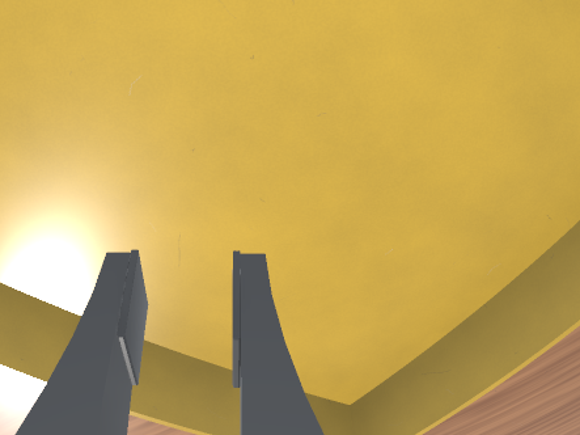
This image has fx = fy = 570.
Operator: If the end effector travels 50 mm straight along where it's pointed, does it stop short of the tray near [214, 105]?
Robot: yep
